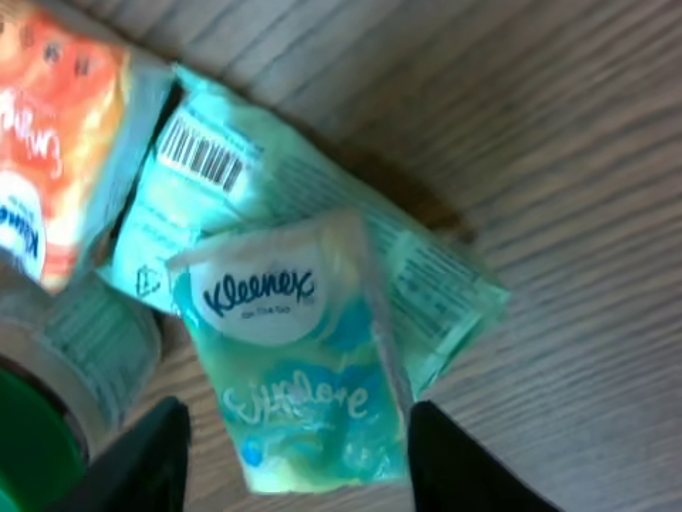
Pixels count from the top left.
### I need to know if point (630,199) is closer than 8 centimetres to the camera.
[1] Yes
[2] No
2

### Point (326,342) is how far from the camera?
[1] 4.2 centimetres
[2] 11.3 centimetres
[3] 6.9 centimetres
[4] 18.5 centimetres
2

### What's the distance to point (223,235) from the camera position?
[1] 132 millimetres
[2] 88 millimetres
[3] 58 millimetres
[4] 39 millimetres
1

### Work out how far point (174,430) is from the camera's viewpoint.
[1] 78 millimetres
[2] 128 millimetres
1

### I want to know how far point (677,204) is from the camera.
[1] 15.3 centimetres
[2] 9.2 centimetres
1

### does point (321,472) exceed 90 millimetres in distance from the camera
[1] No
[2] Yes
2

